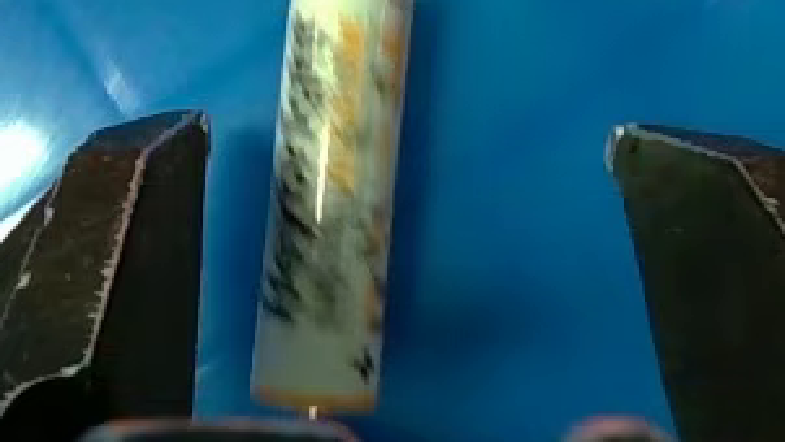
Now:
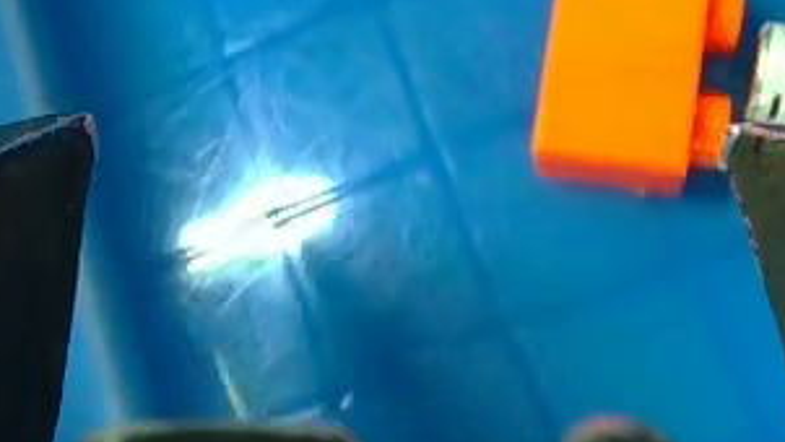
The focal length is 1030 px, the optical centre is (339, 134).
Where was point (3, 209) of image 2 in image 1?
on the gripper
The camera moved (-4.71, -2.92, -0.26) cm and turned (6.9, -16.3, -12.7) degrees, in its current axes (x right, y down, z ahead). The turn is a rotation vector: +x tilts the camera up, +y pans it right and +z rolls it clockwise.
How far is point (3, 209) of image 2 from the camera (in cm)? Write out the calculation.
Match in image 1: it moves with the camera, so can't triangulate
Estimated depth ≈ 7.8 cm
